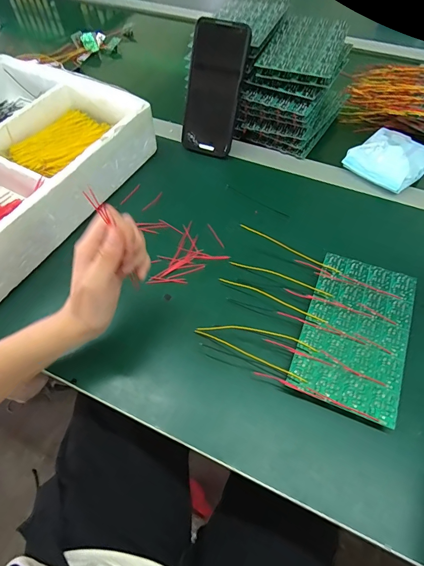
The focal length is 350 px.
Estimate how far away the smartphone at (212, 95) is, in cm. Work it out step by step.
Opposite edges: (225, 21), (201, 153)
Physical size across the line of sight ≈ 19.2 cm
Size in the image = √((225 - 201)² + (153 - 21)²) = 134 px
Distance = focal length × physical size / size in the image = 350 × 19.2 / 134 = 50.1 cm
